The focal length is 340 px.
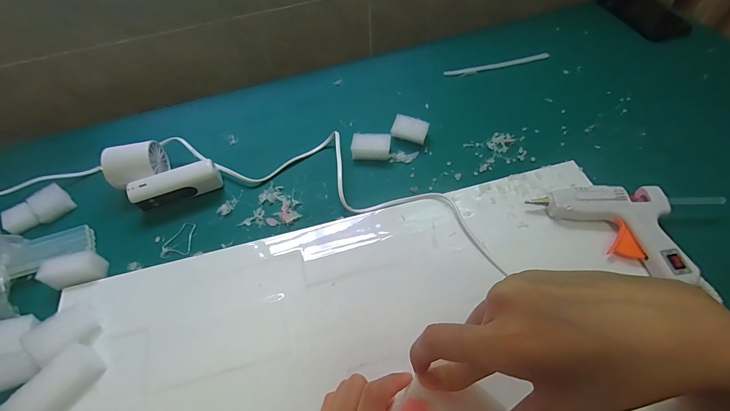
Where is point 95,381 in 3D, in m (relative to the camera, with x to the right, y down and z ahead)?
(-0.240, 0.157, 0.300)

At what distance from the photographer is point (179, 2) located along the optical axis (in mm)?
533

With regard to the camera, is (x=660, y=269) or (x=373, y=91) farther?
(x=373, y=91)

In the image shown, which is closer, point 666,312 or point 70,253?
point 666,312

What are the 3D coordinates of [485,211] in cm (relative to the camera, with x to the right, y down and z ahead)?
(13.7, 0.7, 38.2)

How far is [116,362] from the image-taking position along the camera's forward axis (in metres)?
0.308

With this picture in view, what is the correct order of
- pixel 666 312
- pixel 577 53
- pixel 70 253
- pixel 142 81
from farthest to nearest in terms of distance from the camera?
1. pixel 142 81
2. pixel 577 53
3. pixel 70 253
4. pixel 666 312

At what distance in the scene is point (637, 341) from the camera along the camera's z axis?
0.124 metres

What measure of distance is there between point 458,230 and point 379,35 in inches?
18.56

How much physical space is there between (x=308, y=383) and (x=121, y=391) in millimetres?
166

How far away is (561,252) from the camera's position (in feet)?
1.158

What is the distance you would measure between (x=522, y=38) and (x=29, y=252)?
75.1 centimetres

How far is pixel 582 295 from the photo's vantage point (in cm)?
13.7

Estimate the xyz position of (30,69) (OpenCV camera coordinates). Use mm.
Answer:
(-522, -212, 525)

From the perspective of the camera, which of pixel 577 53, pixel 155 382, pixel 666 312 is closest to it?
pixel 666 312

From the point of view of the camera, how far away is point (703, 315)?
129 millimetres

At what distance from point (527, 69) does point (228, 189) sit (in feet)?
1.568

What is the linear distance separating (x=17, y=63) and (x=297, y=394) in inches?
25.63

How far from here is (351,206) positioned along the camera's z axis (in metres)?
0.396

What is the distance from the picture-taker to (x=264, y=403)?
0.946 ft

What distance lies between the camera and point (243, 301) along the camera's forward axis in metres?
0.339

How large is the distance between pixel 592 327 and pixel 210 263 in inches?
13.64

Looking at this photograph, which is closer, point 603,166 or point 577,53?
point 603,166
